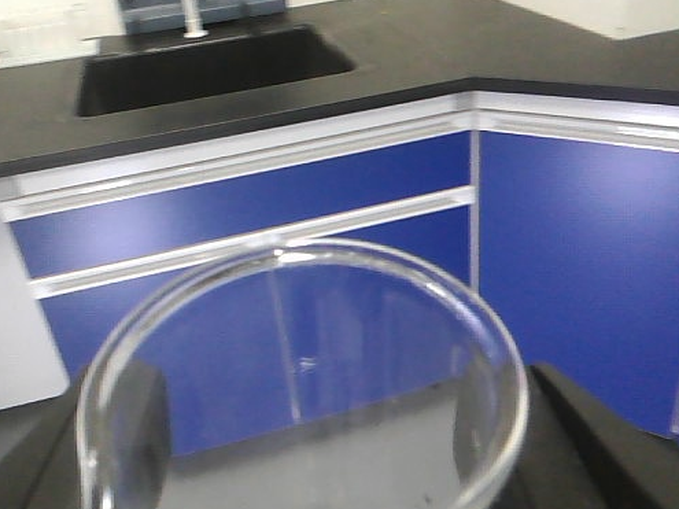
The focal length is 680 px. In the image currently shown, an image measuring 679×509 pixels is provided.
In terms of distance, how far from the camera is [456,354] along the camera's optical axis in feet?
0.370

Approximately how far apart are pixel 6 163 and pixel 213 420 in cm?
99.8

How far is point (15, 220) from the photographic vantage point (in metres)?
1.045

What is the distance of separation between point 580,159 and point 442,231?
0.915 feet

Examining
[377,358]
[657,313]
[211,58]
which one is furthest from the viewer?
[211,58]

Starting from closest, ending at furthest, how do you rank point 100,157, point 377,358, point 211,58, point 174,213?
point 377,358
point 100,157
point 174,213
point 211,58

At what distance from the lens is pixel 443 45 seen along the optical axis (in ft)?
4.233

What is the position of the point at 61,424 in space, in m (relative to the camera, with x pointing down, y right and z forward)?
(0.024, -0.039, 0.095)

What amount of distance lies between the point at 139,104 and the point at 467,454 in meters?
1.528

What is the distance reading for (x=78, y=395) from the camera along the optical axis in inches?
3.98

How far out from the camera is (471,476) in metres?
0.092

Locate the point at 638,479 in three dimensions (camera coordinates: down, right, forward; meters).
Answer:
(0.025, 0.034, 0.079)

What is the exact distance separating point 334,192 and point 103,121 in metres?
0.402

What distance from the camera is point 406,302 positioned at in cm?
11.5

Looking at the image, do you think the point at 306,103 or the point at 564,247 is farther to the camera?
the point at 564,247

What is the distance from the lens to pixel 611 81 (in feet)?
3.419

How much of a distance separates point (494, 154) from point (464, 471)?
1.144 metres

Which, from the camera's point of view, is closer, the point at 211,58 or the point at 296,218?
the point at 296,218

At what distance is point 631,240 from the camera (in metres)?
1.160

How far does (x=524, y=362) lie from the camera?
4.625 feet

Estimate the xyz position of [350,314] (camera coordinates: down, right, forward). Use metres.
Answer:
(0.011, 0.002, 0.119)

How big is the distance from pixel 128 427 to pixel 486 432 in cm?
5.2
